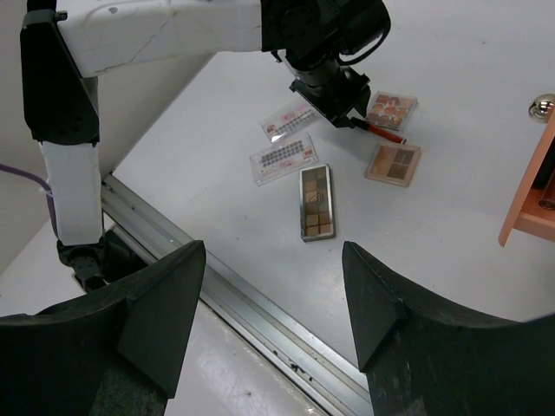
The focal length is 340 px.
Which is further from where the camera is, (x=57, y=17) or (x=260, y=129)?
(x=260, y=129)

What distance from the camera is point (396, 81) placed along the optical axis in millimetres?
599

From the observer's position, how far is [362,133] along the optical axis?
57.2 centimetres

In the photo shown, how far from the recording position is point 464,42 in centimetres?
58.6

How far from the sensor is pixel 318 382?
16.82 inches

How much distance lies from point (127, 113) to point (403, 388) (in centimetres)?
87.4

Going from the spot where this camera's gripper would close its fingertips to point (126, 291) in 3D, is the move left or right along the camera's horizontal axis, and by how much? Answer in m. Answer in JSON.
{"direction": "left", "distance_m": 0.035}

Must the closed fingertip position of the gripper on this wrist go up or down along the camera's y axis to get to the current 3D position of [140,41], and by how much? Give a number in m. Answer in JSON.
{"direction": "up", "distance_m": 0.171}

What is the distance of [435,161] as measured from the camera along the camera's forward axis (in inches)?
19.78

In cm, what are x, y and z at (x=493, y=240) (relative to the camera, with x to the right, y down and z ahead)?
(26.3, 4.4, 42.6)

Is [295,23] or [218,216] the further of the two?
[218,216]

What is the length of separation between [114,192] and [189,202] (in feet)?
0.731

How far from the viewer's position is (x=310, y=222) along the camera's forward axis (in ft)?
1.730

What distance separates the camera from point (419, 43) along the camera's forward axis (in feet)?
2.038

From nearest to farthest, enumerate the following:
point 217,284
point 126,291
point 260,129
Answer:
point 126,291
point 217,284
point 260,129

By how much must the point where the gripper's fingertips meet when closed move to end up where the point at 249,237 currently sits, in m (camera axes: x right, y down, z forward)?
(-0.053, 0.033, 0.413)

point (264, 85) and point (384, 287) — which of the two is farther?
point (264, 85)

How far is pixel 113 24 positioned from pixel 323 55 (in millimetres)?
215

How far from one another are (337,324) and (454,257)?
0.174m

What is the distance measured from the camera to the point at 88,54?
0.994 ft

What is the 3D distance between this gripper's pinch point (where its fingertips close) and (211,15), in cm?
26.5

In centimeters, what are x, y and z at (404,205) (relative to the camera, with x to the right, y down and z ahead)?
(17.2, 0.0, 48.9)

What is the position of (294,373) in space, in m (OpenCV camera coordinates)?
(0.012, 0.220, 0.443)

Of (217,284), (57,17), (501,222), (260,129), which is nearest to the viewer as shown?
(57,17)

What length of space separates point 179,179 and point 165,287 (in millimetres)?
619

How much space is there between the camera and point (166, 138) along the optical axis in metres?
0.766

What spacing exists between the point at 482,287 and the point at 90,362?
44.5 centimetres
